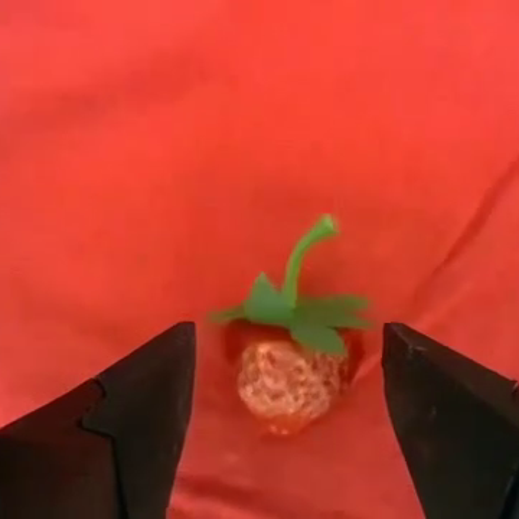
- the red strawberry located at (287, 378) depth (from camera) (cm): 11
